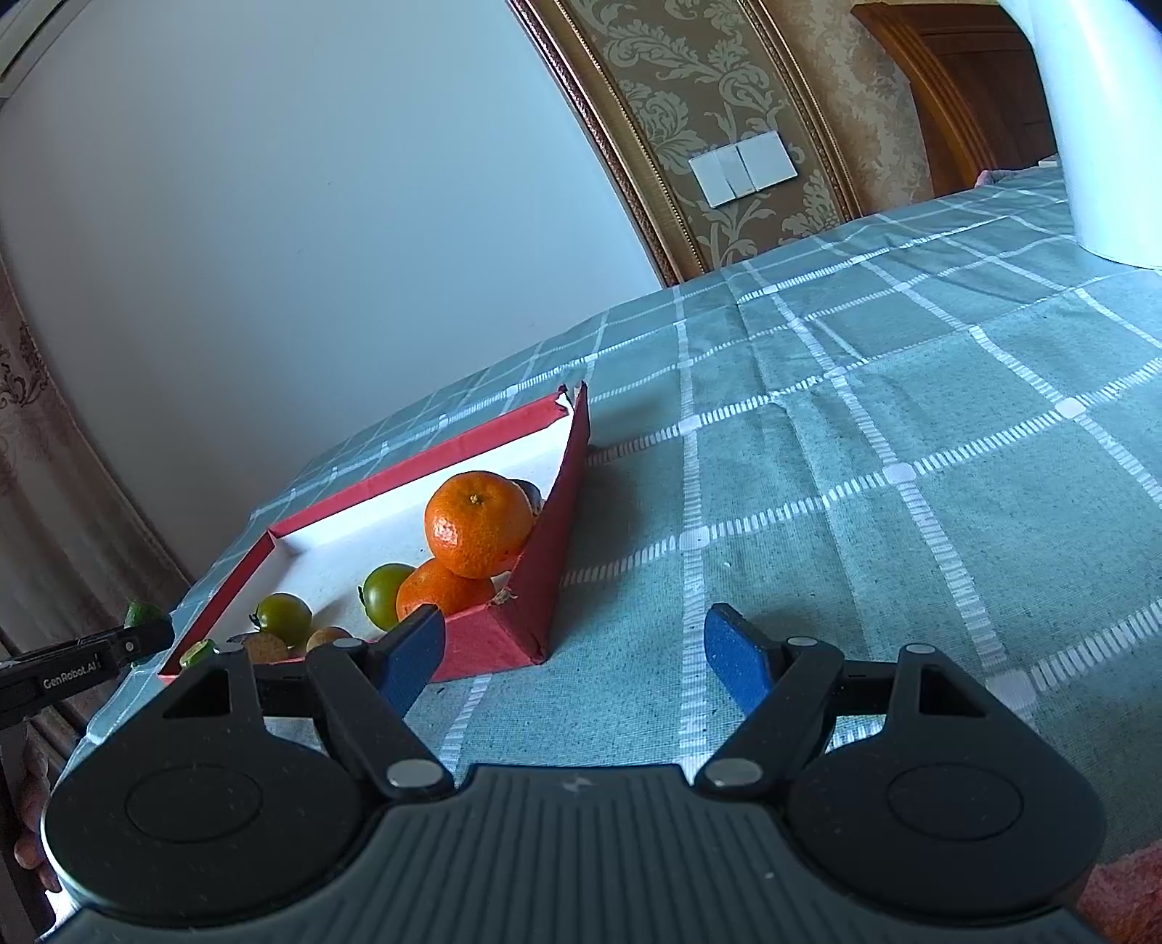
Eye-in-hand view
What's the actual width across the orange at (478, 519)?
About 0.041m

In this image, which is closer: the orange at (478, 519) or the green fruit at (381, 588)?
The orange

